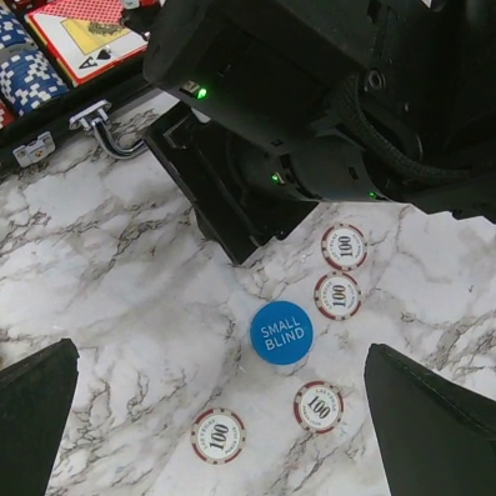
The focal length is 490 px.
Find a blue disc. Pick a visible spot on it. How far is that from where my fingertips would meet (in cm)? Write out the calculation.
Where the fingertips would meet: pixel (219, 356), depth ~ 14.9 cm
Blue disc: pixel (281, 335), depth ~ 38.3 cm
Forward = object depth - fingertip depth = 38.3 - 14.9 = 23.4 cm
Right of the fingertips ~ 3.8 cm
Down from the fingertips ~ 1.3 cm
Distance = sqrt(forward**2 + right**2 + down**2) = sqrt(23.4**2 + 3.8**2 + 1.3**2) = 23.7 cm
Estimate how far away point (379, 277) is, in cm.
41.4
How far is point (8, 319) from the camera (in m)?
0.35
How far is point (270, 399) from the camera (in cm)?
37.8
